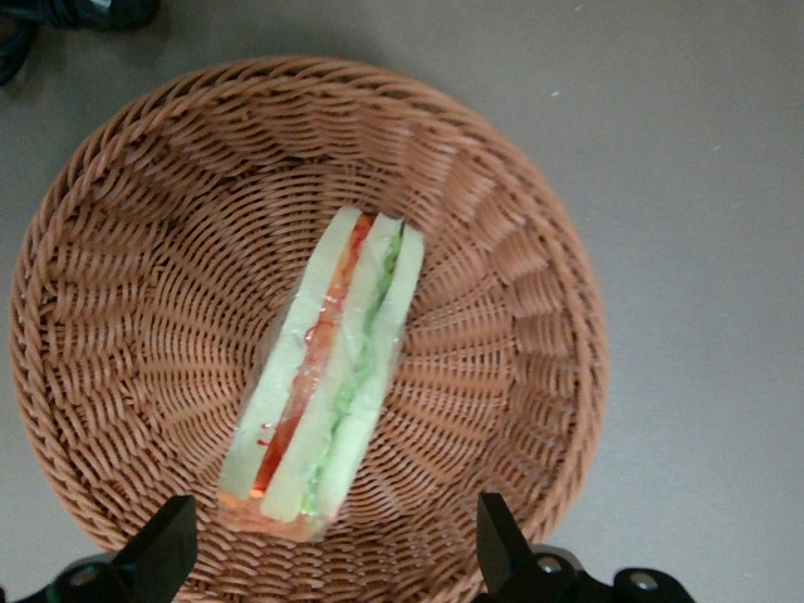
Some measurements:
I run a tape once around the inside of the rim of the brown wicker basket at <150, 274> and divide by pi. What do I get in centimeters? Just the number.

26

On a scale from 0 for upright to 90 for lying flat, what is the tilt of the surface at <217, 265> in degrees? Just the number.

85

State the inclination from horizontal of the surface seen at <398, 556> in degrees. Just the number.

56

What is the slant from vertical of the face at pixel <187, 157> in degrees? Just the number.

25

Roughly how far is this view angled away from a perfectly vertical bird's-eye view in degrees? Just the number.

10

